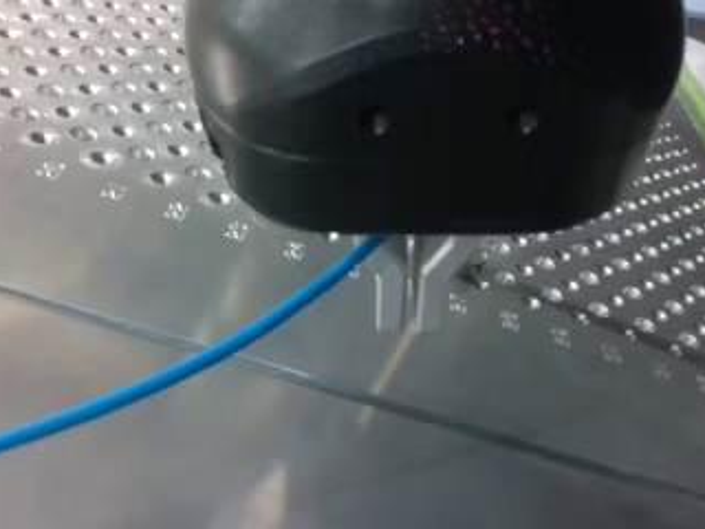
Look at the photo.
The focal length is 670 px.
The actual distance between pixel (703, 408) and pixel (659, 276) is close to 3.2 in.
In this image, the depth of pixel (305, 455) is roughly 6.5 in.
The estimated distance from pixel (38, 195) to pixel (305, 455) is 4.5 in.
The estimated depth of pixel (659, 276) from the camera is 11.8 in.
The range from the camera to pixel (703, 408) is 9.2 in.
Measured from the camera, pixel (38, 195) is 8.0 in away.
